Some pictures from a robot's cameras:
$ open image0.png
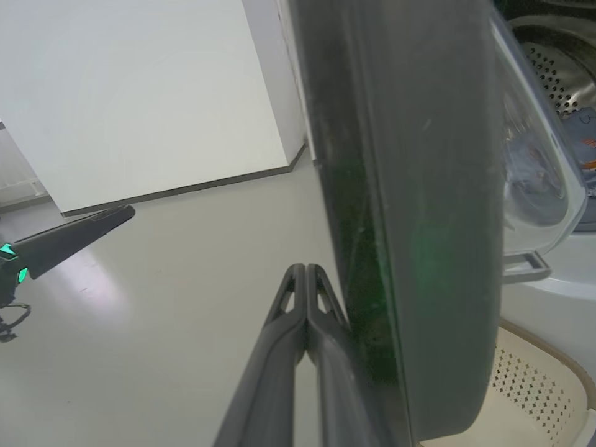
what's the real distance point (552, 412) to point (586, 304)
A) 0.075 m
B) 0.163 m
B
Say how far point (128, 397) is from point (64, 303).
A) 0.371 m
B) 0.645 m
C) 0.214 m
B
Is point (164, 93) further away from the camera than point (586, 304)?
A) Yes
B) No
A
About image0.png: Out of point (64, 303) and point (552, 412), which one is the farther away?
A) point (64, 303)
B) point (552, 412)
A
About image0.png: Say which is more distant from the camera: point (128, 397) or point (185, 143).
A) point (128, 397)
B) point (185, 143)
B
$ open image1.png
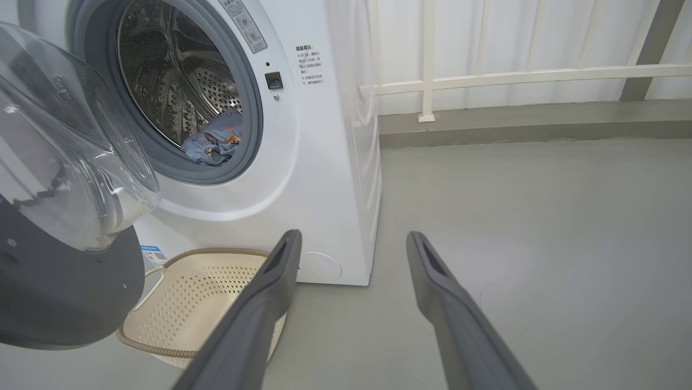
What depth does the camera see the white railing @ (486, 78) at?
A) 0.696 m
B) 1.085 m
B
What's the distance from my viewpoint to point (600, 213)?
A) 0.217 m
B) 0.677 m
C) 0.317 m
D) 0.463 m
B
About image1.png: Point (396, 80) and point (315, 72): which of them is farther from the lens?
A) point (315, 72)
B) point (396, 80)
B
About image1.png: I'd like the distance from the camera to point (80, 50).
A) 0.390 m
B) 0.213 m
A
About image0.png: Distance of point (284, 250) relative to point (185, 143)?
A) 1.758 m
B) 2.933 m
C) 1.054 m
C
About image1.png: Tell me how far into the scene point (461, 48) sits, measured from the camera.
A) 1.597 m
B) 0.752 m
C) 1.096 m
C
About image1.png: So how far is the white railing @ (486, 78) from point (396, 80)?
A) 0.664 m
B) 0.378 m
B
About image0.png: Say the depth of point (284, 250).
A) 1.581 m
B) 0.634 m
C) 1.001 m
C
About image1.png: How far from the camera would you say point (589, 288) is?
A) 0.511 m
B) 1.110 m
A
